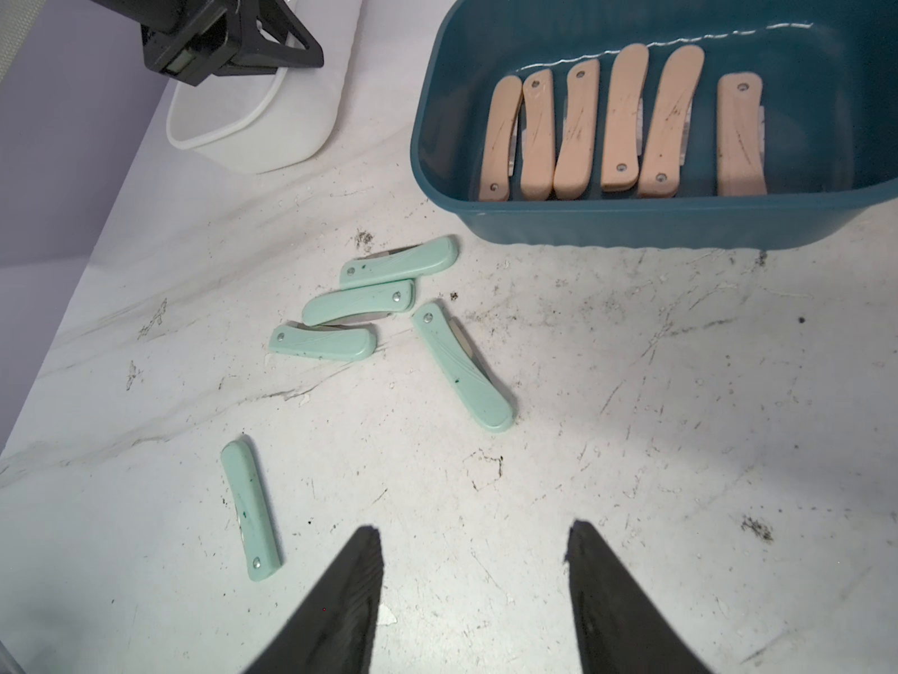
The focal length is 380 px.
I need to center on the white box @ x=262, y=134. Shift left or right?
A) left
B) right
A
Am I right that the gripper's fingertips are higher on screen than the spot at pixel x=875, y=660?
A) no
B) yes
B
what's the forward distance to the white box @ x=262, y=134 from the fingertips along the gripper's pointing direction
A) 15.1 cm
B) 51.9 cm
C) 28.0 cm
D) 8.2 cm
C
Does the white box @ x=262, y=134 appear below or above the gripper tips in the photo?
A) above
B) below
A
